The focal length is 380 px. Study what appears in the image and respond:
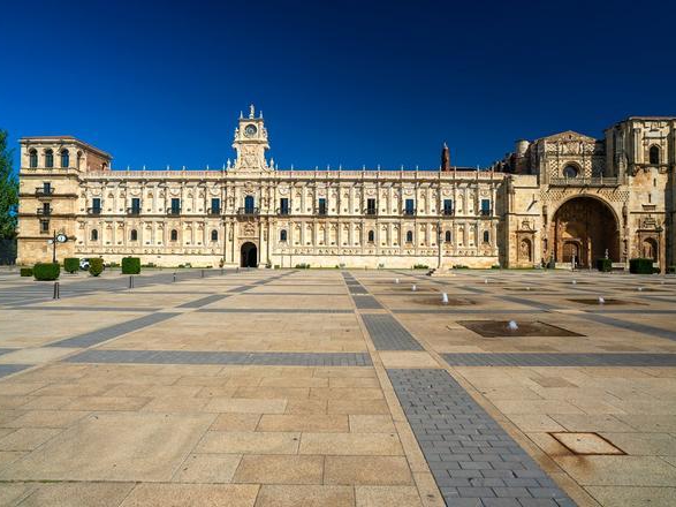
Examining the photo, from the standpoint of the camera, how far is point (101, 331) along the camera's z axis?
9987 mm

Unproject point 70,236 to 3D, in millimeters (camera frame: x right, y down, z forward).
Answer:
(-41098, -2562, 58348)

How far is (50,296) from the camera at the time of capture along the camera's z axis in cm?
1787

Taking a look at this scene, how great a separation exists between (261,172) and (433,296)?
148ft

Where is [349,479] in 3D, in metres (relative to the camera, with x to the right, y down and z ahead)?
(0.10, 2.04, 3.47)

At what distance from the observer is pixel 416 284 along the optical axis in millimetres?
27883

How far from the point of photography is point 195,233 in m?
58.6

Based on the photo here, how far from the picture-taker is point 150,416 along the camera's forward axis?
4.79 meters

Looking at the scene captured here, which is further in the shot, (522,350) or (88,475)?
(522,350)

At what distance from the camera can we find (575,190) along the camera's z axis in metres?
58.2

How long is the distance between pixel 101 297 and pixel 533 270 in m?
53.7

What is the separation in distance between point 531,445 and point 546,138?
2643 inches

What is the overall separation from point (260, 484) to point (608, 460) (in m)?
3.39

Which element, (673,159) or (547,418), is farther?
(673,159)

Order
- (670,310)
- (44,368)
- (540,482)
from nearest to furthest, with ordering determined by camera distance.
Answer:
(540,482)
(44,368)
(670,310)

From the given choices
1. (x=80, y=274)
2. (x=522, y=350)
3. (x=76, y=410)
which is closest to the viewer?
(x=76, y=410)

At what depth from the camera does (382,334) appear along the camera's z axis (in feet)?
32.7

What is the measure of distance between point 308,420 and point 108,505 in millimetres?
2266

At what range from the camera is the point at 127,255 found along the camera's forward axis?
189 ft

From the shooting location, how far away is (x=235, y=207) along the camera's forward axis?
58139 mm

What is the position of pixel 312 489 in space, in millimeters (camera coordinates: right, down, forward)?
(-221, 2036, 3322)

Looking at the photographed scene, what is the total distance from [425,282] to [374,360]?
74.1 ft
